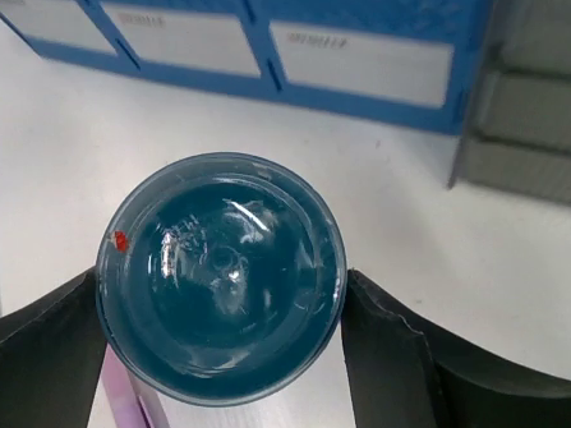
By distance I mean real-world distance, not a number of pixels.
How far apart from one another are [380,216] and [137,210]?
0.636 feet

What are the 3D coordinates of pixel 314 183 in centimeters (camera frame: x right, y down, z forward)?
(1.8, -1.9, 31.4)

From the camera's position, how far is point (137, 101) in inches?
14.55

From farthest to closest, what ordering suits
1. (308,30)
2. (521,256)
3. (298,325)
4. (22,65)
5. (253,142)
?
(22,65) → (253,142) → (521,256) → (308,30) → (298,325)

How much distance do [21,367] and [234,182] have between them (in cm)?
6.6

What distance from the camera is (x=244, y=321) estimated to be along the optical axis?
0.126 meters

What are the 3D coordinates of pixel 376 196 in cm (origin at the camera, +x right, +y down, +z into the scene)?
(5.3, -1.0, 30.3)

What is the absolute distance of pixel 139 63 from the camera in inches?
13.18

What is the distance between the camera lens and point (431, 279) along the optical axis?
27.9 centimetres

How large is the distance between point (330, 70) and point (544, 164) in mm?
113

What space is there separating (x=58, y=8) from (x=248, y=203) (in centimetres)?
25.1

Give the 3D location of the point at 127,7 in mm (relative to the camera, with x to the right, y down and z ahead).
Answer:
(-88, -115, 274)

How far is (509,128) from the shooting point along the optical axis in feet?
0.742

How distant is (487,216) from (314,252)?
0.616 feet

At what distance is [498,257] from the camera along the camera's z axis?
27.5 cm

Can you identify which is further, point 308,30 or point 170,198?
point 308,30

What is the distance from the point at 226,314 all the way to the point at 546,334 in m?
0.198

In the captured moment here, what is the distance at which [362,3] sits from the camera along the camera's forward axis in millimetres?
211

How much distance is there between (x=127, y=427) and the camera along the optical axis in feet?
0.905

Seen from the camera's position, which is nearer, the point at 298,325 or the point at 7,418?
the point at 7,418

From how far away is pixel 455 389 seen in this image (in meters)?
0.071

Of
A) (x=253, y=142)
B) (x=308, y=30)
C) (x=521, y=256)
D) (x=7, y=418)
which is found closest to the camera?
(x=7, y=418)

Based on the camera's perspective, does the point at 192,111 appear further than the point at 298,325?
Yes
